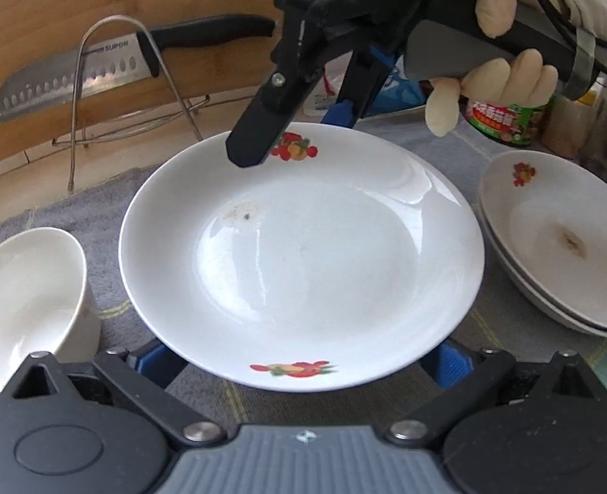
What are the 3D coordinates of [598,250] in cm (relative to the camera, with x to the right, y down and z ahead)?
(25.7, 0.3, 23.0)

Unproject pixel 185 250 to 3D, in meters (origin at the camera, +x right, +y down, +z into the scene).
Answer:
(-0.059, 0.002, 0.171)

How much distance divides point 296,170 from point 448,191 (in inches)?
3.68

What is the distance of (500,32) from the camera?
0.452 feet

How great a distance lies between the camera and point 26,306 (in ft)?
0.595

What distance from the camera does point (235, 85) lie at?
311mm

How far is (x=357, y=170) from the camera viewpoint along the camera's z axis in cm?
21.3

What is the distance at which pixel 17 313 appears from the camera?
0.574 feet

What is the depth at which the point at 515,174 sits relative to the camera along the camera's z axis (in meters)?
0.259

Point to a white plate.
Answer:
[310, 258]

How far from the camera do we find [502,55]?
0.149 meters

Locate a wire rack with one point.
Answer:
[75,101]

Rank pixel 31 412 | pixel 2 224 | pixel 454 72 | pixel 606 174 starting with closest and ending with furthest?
pixel 31 412
pixel 454 72
pixel 2 224
pixel 606 174

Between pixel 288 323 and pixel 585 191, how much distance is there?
0.965 feet

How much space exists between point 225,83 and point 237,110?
0.077 metres

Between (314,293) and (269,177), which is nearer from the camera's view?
(314,293)

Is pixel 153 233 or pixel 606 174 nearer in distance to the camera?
pixel 153 233

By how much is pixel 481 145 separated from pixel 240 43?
0.270 m

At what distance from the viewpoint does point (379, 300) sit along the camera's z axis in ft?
0.520

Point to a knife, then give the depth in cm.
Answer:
[113, 66], 25.3 cm

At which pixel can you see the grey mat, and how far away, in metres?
(73, 210), 0.266 metres

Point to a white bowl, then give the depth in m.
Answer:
(17, 305), 0.174 m
